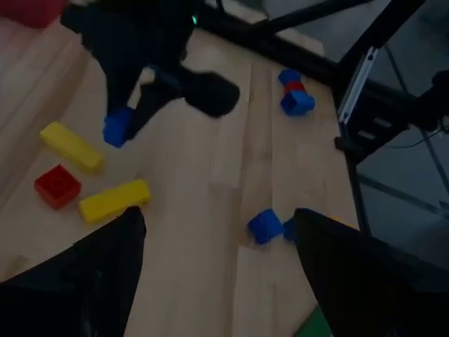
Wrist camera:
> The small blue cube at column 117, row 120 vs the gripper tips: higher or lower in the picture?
higher
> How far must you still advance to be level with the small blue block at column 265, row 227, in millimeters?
217 mm
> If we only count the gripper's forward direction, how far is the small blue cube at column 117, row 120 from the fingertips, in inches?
8.6 in
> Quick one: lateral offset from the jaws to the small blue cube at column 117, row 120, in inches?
left 3.6 in
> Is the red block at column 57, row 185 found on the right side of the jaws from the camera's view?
no
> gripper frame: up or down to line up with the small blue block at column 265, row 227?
down
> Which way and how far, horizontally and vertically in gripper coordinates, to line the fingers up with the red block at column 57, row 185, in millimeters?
left 149 mm / down 61 mm
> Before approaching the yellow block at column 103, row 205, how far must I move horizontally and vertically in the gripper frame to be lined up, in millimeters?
left 107 mm / down 85 mm
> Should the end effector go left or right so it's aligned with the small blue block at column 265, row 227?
right
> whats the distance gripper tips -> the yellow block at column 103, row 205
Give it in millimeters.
231 mm
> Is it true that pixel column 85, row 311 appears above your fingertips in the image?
no
